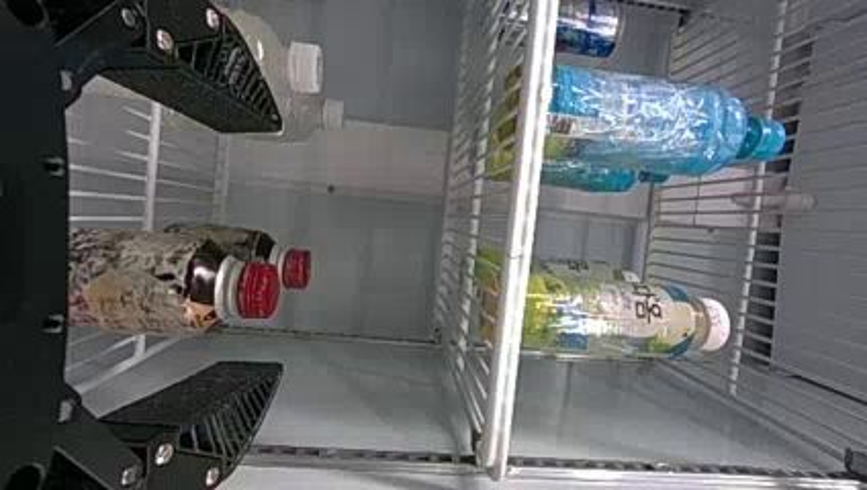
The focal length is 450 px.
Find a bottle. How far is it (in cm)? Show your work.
Pixel: (158, 282)
Edge pixels: (170, 334), (176, 234)
Size in the image = √((176 − 170)² + (334 − 234)²) = 100 px
Real size ≈ 6.3 cm
Distance from the camera = focal length × real size / size in the image = 450 × 6.3 / 100 = 28.4 cm
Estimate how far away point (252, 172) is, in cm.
55.2
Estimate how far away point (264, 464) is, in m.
0.27
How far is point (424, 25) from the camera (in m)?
0.57
